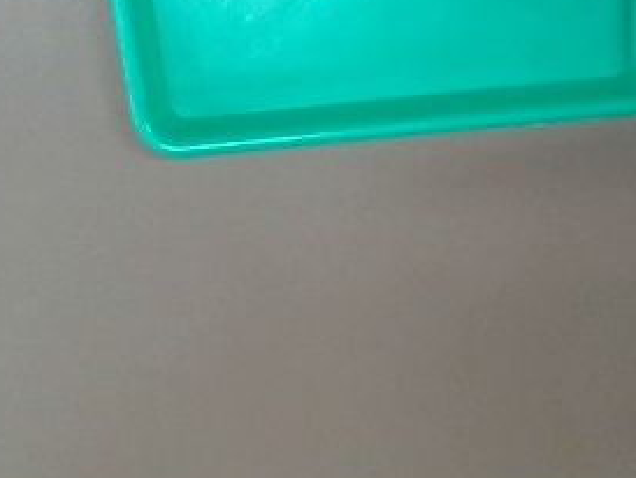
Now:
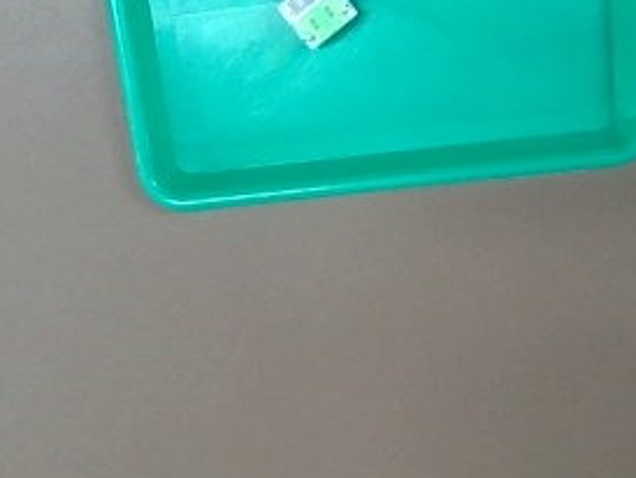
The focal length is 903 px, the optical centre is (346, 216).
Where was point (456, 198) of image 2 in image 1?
[463, 147]
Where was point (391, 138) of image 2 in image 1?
[396, 82]
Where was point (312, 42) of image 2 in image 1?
out of view
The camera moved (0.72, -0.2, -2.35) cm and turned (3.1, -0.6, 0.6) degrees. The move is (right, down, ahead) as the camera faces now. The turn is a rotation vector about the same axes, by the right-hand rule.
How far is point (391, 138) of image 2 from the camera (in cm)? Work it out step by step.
Match in image 1: (396, 82)
Lens distortion: small
With the camera's turn undone = (396, 82) rotated by (-3.1, 0.6, -0.6) degrees = (404, 131)
Disparity in x = 404 - 391 = 13 px
Pixels from centre = 404 - 346 = 58 px
Depth = (focal length * move right - pixels from centre * move ahead) / disparity = (903 * 0.72 - 58 * (-2.35)) / 13 = (650.16 - (-136.3)) / 13 = 786.46 / 13 = 60.5 cm
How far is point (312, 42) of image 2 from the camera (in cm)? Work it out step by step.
Match in image 1: out of view, so can't triangulate
Depth by eye ~ 56.3 cm
